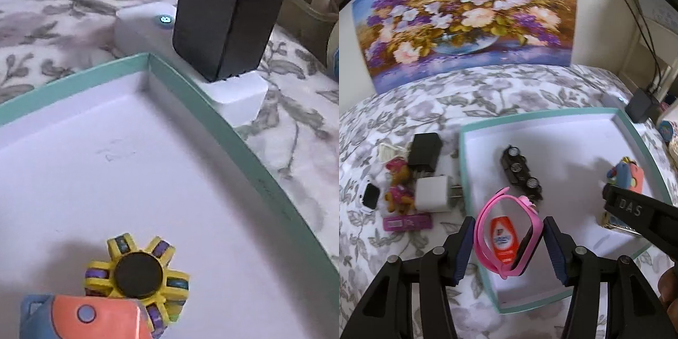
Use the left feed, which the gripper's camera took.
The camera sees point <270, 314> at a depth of 16 cm.
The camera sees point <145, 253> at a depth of 12 cm.
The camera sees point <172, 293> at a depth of 12 cm.
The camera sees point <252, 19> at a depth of 18 cm.
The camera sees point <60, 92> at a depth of 20 cm.
